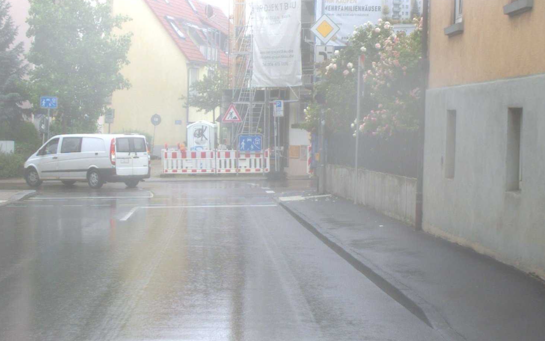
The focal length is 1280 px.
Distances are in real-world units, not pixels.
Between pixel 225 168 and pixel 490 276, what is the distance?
124 feet

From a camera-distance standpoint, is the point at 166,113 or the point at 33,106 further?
the point at 166,113

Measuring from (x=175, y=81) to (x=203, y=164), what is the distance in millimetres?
26082

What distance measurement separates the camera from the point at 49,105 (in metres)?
53.8

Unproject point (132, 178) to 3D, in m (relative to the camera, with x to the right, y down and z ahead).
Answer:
(-4.76, 0.27, 43.40)

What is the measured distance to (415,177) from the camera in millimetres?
21869

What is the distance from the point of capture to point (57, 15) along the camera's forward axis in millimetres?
54842

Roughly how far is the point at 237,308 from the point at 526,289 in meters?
39.1

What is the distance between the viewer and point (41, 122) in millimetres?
60859

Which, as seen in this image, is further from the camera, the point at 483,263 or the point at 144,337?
the point at 483,263

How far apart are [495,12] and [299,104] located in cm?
3596

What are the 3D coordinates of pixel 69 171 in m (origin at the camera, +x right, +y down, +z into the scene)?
(-7.16, 0.03, 45.01)

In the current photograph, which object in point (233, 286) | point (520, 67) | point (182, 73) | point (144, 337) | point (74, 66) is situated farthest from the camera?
point (182, 73)

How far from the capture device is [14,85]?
54473 mm

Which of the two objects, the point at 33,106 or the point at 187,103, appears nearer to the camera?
the point at 33,106

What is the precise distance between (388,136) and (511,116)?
33.4 feet

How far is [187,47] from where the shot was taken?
7650 cm

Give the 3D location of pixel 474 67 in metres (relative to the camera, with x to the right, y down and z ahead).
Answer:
(2.66, -1.35, 16.98)

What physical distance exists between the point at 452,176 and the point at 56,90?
3811 centimetres

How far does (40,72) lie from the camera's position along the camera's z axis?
180 ft

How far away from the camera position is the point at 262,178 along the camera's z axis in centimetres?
5101

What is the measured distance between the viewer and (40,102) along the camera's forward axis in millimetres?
62852

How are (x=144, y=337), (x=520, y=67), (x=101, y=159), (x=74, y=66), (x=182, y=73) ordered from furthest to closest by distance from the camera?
1. (x=182, y=73)
2. (x=74, y=66)
3. (x=101, y=159)
4. (x=520, y=67)
5. (x=144, y=337)
